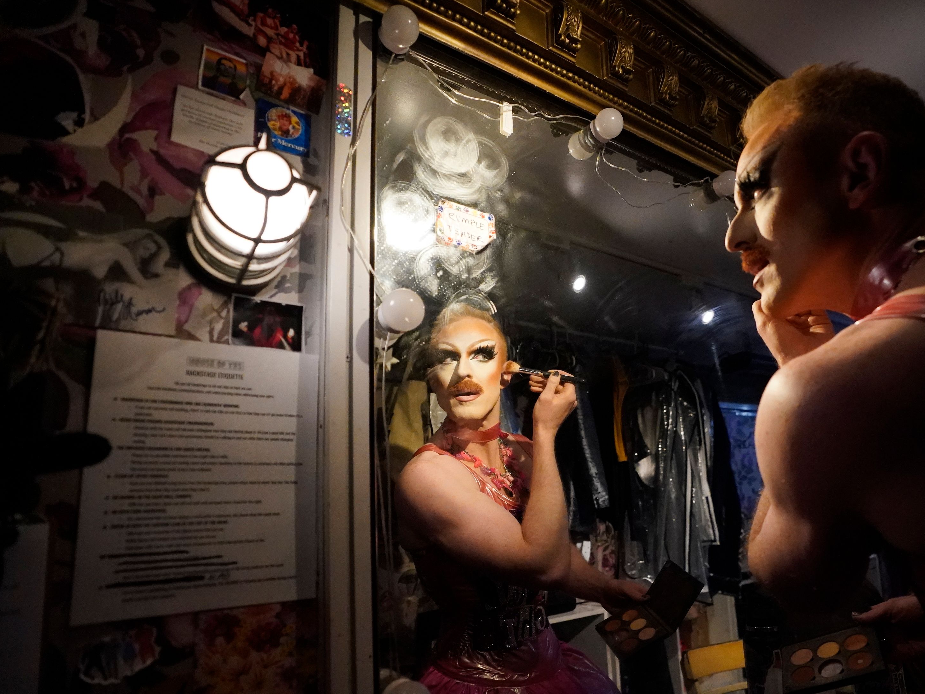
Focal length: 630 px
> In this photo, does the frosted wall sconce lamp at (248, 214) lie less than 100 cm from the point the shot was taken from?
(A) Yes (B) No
A
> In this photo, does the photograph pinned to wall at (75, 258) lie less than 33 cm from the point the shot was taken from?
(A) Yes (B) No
B
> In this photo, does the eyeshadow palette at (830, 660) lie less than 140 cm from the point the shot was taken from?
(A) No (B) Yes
B
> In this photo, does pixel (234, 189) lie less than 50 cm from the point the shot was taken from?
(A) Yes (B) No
B
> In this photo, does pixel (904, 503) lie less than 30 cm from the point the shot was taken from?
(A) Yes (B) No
B
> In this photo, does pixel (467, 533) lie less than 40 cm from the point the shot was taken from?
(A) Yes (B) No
B
